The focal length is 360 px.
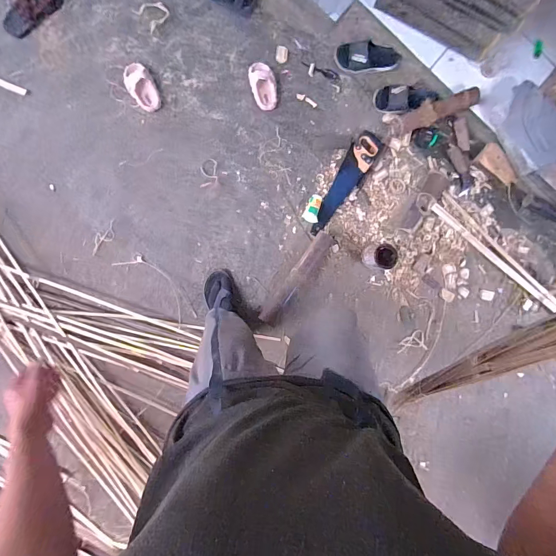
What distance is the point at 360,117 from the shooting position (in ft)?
4.89

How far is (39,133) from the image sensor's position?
53.97 inches

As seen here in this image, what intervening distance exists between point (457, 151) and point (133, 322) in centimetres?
152.6

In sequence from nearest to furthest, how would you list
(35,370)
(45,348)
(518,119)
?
(35,370) → (45,348) → (518,119)

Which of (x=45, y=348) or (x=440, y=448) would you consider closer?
(x=45, y=348)

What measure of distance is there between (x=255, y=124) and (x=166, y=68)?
406 mm

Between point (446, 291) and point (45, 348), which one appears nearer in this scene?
point (45, 348)

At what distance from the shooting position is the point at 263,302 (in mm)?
1452

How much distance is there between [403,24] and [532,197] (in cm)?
91.8

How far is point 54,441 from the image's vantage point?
4.367ft

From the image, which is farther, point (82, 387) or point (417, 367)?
point (417, 367)

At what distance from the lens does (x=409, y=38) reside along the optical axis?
56.61 inches

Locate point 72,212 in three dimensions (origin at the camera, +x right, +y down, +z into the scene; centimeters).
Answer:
(-79.6, -25.3, 137.3)

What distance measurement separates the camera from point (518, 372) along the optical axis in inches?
62.83

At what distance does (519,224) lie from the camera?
1.59 m

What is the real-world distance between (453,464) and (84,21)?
2342 millimetres

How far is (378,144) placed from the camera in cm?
147.7

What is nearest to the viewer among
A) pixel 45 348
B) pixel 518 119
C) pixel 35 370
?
pixel 35 370

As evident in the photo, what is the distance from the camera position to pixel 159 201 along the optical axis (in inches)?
55.66

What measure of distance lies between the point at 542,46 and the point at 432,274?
3.515 feet

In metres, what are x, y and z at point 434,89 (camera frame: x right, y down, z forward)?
(0.643, -0.774, 1.454)

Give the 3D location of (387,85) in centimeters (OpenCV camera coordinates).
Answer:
(45.2, -79.6, 147.2)

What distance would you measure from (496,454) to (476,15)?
5.779 feet
